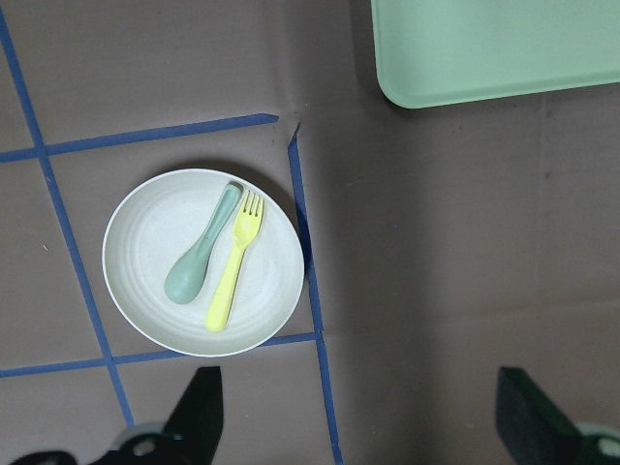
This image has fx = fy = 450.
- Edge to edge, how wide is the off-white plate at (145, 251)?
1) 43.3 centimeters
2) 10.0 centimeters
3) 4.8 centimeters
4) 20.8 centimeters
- 4)
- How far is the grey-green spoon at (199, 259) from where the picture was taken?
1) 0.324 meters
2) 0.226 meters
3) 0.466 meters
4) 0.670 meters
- 3)
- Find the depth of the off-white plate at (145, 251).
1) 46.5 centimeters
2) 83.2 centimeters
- 1)
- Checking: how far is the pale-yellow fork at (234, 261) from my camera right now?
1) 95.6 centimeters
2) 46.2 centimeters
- 2)
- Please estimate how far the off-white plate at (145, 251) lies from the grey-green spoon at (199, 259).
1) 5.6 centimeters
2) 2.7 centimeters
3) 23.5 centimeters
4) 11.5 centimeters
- 1)
